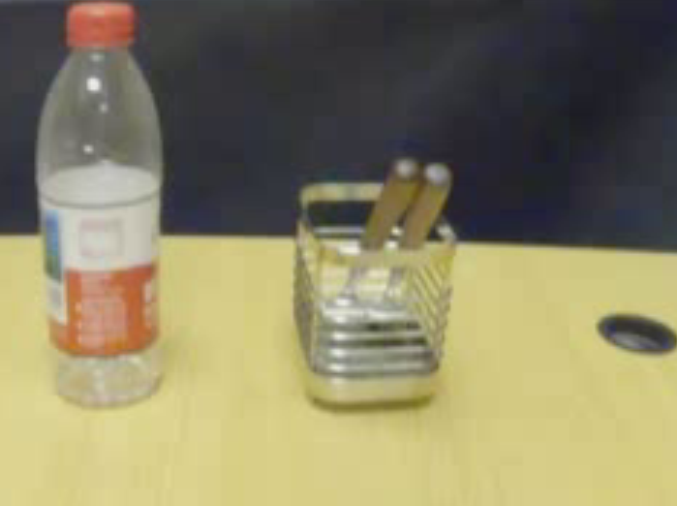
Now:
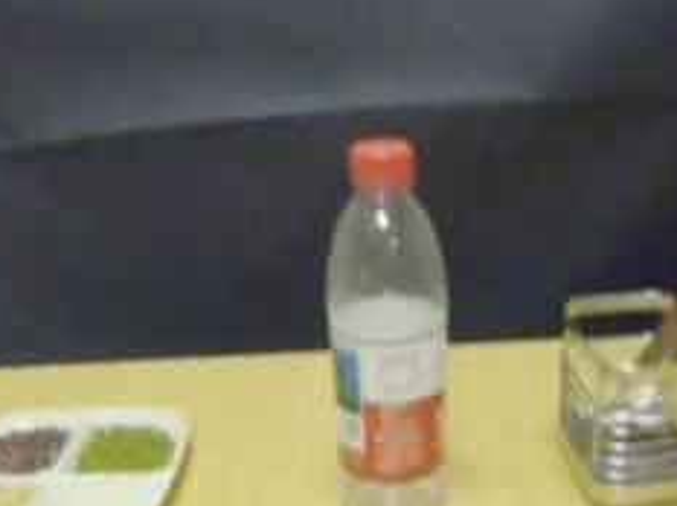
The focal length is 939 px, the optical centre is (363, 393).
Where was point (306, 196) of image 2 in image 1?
hidden
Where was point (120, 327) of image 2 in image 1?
out of view
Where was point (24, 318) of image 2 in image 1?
out of view
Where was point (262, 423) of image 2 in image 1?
out of view
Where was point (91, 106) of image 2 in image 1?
out of view
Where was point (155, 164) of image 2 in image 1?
out of view
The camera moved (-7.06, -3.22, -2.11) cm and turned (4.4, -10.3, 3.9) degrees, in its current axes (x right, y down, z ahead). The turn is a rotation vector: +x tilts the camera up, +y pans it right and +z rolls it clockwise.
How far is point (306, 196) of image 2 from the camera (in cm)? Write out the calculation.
In image 1: hidden, so can't triangulate
Estimated depth ≈ 81.9 cm
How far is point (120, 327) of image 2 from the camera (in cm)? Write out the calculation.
In image 1: out of view, so can't triangulate
Estimated depth ≈ 86.2 cm
